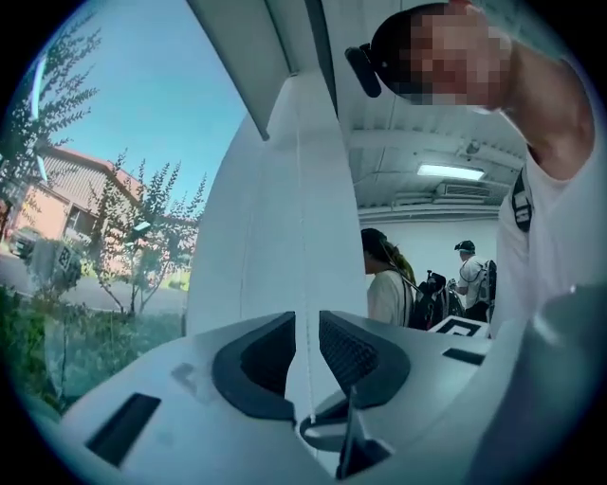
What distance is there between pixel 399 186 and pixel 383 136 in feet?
4.003

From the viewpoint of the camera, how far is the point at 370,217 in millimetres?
2612

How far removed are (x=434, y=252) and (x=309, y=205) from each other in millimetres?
3199

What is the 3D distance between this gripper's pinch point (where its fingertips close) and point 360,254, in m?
0.143

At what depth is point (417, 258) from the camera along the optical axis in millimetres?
2301

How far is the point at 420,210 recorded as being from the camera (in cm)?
220.6

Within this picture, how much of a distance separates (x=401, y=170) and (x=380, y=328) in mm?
2579

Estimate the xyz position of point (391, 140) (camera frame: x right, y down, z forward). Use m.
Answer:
(0.981, -1.159, 1.296)

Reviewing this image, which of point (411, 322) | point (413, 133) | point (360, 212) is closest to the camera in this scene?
point (411, 322)

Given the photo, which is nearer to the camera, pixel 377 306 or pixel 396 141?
pixel 377 306

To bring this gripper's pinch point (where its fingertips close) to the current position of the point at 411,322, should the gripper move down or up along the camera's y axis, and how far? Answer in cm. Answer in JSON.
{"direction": "down", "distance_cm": 26.2}

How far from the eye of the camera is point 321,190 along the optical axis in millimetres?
270

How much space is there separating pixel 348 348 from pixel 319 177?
285 mm

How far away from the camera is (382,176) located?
6.661 feet

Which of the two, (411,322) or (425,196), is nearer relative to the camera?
(411,322)

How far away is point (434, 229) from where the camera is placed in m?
2.365

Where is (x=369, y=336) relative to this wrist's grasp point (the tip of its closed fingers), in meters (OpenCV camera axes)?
(0.025, -0.003, -0.047)

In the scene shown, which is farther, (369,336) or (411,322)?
(411,322)

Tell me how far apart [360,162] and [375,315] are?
2021 mm

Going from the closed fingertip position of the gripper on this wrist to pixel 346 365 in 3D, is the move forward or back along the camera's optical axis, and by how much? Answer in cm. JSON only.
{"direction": "back", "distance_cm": 3.9}

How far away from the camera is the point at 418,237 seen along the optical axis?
2.424m

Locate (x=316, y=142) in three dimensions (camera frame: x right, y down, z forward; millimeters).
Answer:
(26, -244, 311)

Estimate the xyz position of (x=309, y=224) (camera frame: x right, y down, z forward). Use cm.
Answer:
(0.7, -3.1, 25.5)

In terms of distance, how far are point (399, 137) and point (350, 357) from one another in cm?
203.8

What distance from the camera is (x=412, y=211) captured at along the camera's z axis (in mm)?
2244

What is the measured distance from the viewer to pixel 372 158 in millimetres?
1733

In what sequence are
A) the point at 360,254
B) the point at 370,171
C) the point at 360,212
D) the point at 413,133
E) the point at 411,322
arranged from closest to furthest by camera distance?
1. the point at 360,254
2. the point at 411,322
3. the point at 413,133
4. the point at 370,171
5. the point at 360,212
